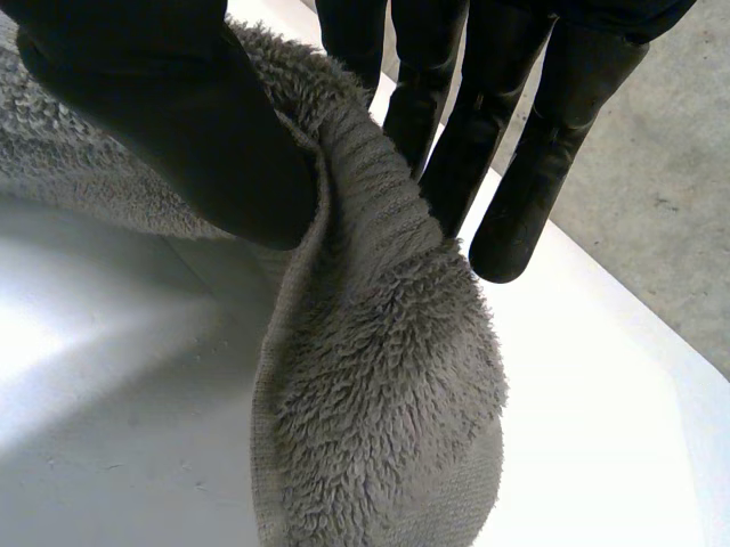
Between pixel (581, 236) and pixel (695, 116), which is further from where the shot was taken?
pixel (581, 236)

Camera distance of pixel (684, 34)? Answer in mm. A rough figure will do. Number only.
506

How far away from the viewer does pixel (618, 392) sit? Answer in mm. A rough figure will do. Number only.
461

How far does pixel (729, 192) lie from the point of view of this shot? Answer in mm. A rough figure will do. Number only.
526

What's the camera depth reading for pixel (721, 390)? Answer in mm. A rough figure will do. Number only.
556

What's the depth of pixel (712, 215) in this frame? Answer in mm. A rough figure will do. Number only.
540

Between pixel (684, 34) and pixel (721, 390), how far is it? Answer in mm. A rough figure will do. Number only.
429

